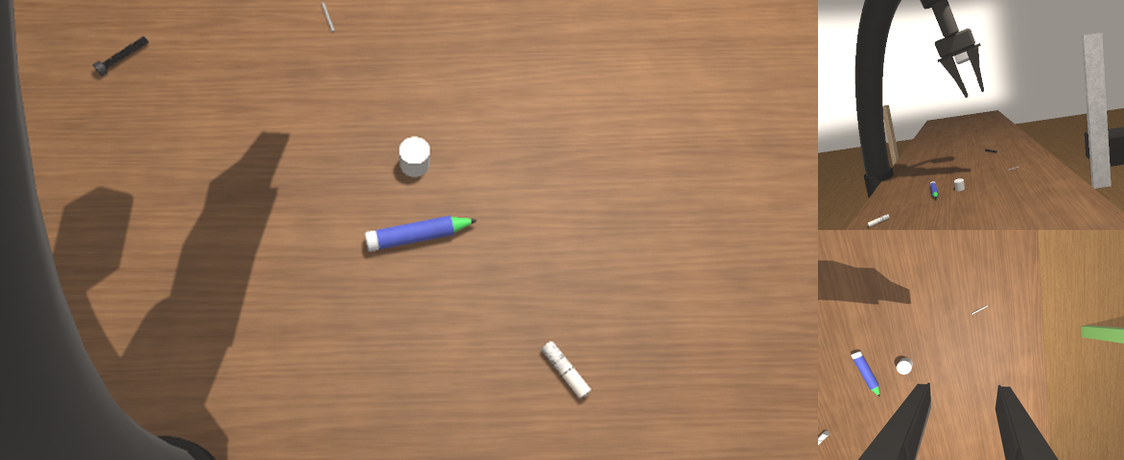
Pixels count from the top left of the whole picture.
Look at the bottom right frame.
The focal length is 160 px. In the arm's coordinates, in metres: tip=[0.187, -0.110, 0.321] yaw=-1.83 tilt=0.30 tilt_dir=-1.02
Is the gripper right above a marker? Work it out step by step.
Marker: at (865, 372)
Spot straight below the gripper: (941, 338)
Offset right in the picture ≈ -0.128 m
Offset up in the picture ≈ -0.058 m
Picture right, in the arm's axes = (cos(yaw), sin(yaw)) = (cos(-1.83), sin(-1.83)) = (-0.256, -0.967)
Picture up, in the arm's axes = (-sin(yaw), cos(yaw)) = (0.967, -0.256)
Move = offset right · picture right + offset up · picture up = -0.128 · (-0.256, -0.967) + (-0.058) · (0.967, -0.256) = (-0.023, 0.139) m
Goal = tip + move = (0.187, -0.110) + (-0.023, 0.139) = (0.164, 0.029) m
Length of the move = √((-0.023)² + 0.139²) = 0.141 m
Lined up (within 0.02 m)? 0.141 ≥ 0.02, so no
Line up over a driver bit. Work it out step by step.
Driver bit: at (979, 309)
Spot straight below the gripper: (941, 338)
Offset right in the picture ≈ 0.075 m
Offset up in the picture ≈ 0.060 m
Picture right, in the arm's axes = (cos(yaw), sin(yaw)) = (cos(-1.83), sin(-1.83)) = (-0.256, -0.967)
Picture up, in the arm's axes = (-sin(yaw), cos(yaw)) = (0.967, -0.256)
Move = offset right · picture right + offset up · picture up = 0.075 · (-0.256, -0.967) + 0.060 · (0.967, -0.256) = (0.039, -0.088) m
Goal = tip + move = (0.187, -0.110) + (0.039, -0.088) = (0.226, -0.198) m
Length of the move = √(0.039² + (-0.088)²) = 0.096 m
Lined up already (within 0.02 m)? 0.096 ≥ 0.02, so no
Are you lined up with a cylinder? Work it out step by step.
Cylinder: at (904, 366)
Spot straight below the gripper: (941, 338)
Offset right in the picture ≈ -0.064 m
Offset up in the picture ≈ -0.046 m
Picture right, in the arm's axes = (cos(yaw), sin(yaw)) = (cos(-1.83), sin(-1.83)) = (-0.256, -0.967)
Picture up, in the arm's axes = (-sin(yaw), cos(yaw)) = (0.967, -0.256)
Move = offset right · picture right + offset up · picture up = -0.064 · (-0.256, -0.967) + (-0.046) · (0.967, -0.256) = (-0.028, 0.074) m
Goal = tip + move = (0.187, -0.110) + (-0.028, 0.074) = (0.159, -0.036) m
Length of the move = √((-0.028)² + 0.074²) = 0.079 m
Lined up (within 0.02 m)? 0.079 ≥ 0.02, so no
